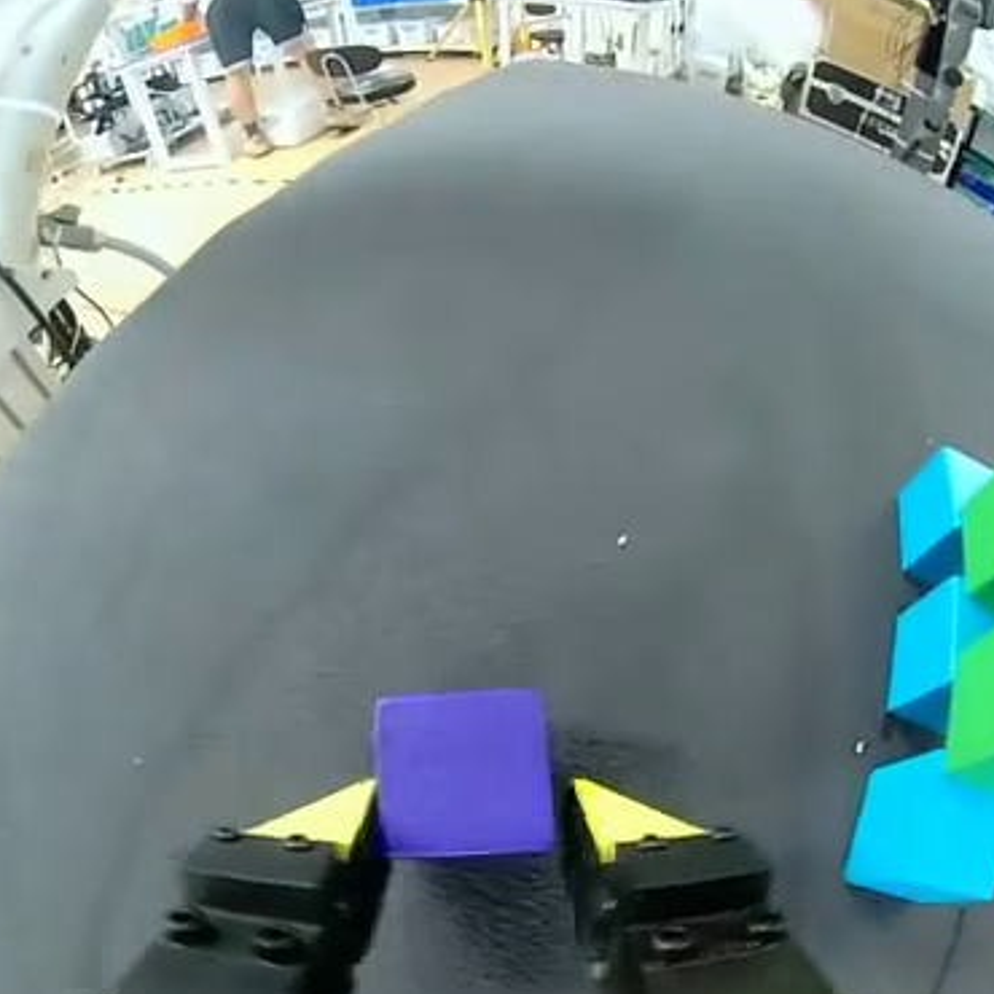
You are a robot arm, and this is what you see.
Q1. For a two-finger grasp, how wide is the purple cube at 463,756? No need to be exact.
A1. 3 centimeters.

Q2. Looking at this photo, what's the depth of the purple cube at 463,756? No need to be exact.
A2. 9 centimeters.

